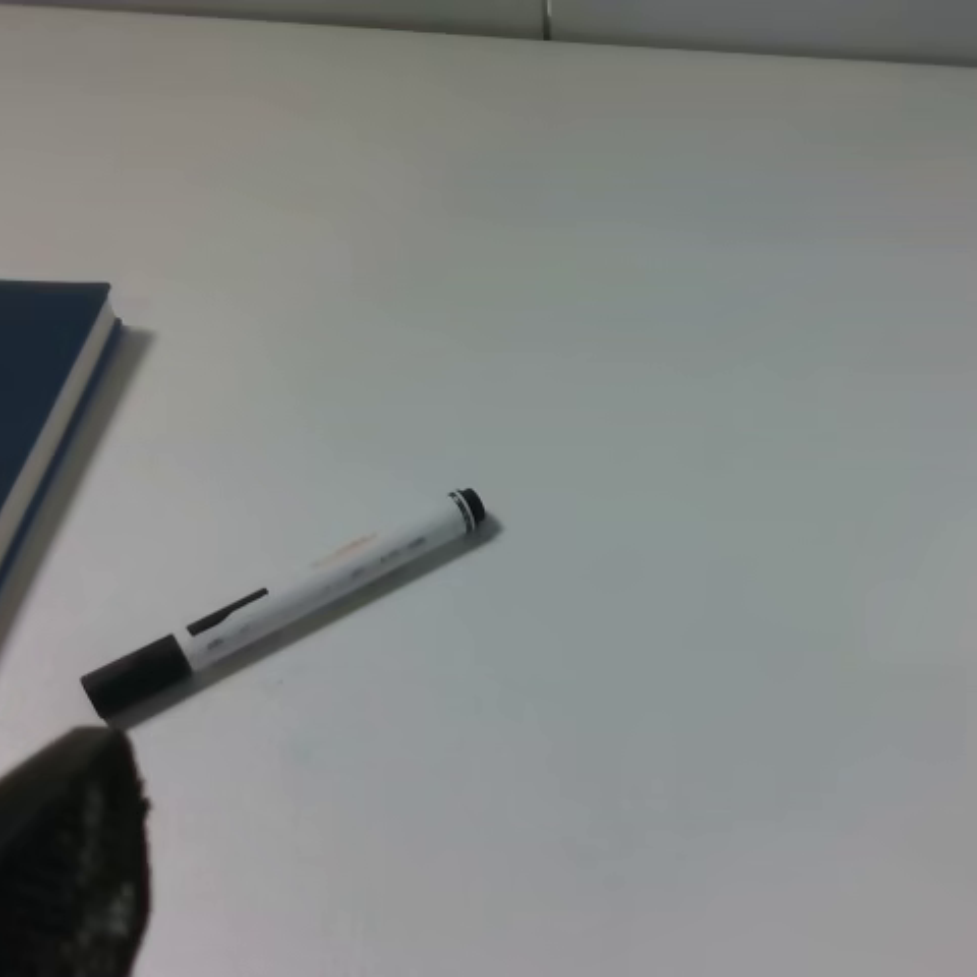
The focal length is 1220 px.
Which gripper side, right or left, should face the navy notebook for a sideways push, as the camera sees it?
[1] right
[2] left
[2] left
From the viewpoint of someone looking back toward the camera, is the navy notebook on their left or right?
[1] right
[2] left
[1] right
